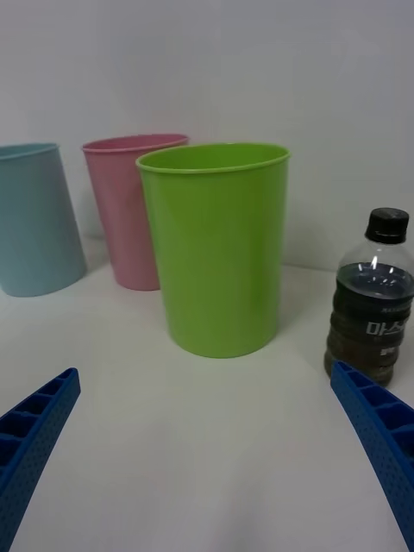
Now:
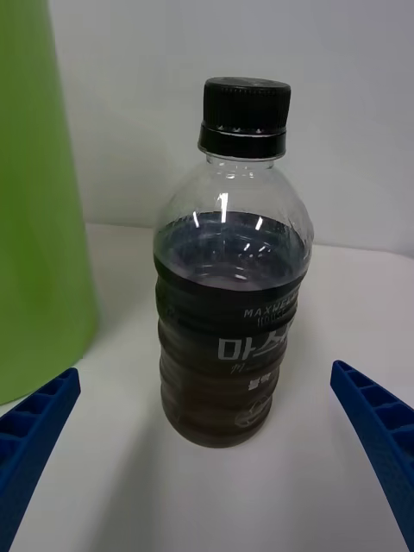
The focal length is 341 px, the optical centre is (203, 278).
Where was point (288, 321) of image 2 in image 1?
[405, 318]
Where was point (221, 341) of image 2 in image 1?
[369, 323]
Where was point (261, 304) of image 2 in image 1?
[391, 306]
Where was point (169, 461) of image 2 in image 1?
[329, 393]
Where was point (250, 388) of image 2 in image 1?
[381, 354]
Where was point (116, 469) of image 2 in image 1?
[301, 392]
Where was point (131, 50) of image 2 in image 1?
[306, 157]
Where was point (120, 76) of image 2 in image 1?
[297, 171]
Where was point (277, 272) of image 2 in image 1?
[399, 292]
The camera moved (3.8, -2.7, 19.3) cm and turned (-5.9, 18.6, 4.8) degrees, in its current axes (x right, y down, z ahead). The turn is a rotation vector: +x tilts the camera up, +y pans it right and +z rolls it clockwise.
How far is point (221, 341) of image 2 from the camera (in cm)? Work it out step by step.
In image 1: (369, 323)
Lens distortion: small
Without the rotation = (369, 323) rotated by (5.9, -18.6, -4.8) degrees = (248, 277)
Shift in y = 277 - 341 = -64 px
Pixels from centre = 277 - 278 = -1 px
Depth = (focal length * move down - pixels from centre * move ahead) / shift = (341 * (-2.7) - (-1) * 19.3) / (-64) = (-920.7 - (-19.3)) / (-64) = -901.4 / (-64) = 14.1 cm
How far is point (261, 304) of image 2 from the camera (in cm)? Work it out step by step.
In image 1: (391, 306)
Lens distortion: small
Without the rotation = (391, 306) rotated by (5.9, -18.6, -4.8) degrees = (265, 260)
Shift in y = 260 - 304 = -44 px
Pixels from centre = 260 - 278 = -18 px
Depth = (focal length * move down - pixels from centre * move ahead) / shift = (341 * (-2.7) - (-18) * 19.3) / (-44) = (-920.7 - (-347.4)) / (-44) = -573.3 / (-44) = 13.0 cm
